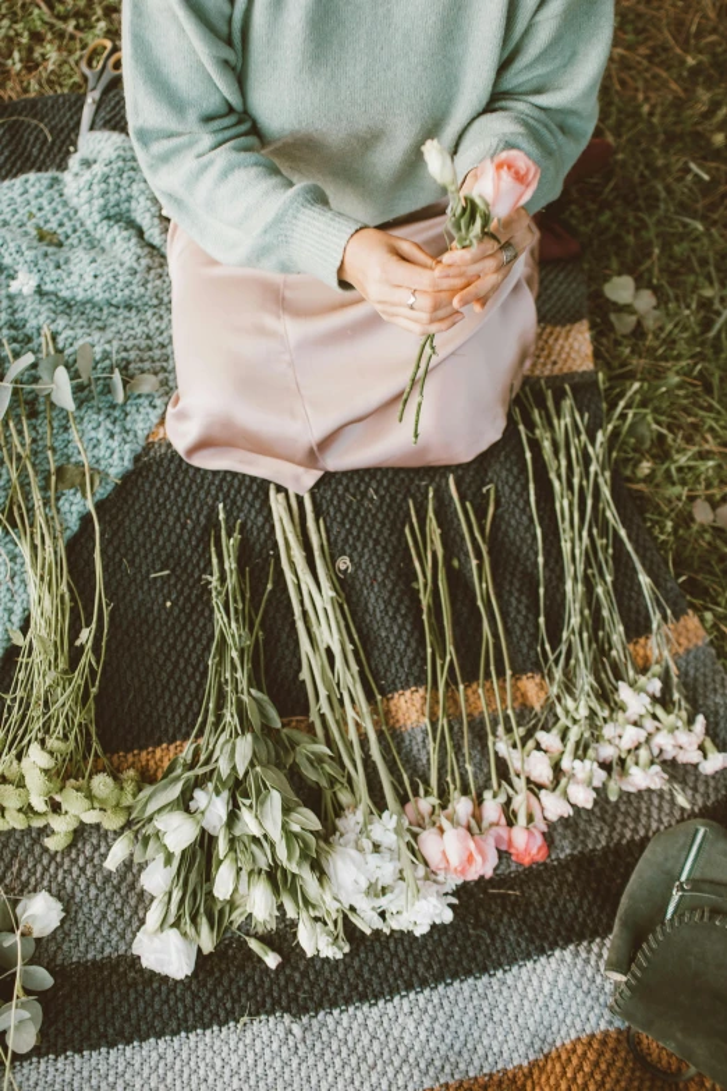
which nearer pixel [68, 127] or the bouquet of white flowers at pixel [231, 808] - The bouquet of white flowers at pixel [231, 808]
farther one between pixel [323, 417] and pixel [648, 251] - Pixel [648, 251]
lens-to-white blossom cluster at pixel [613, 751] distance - 4.3ft
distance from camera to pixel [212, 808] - 4.0ft
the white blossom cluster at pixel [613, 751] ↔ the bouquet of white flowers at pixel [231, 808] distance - 1.4ft
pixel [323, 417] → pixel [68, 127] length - 1.8ft
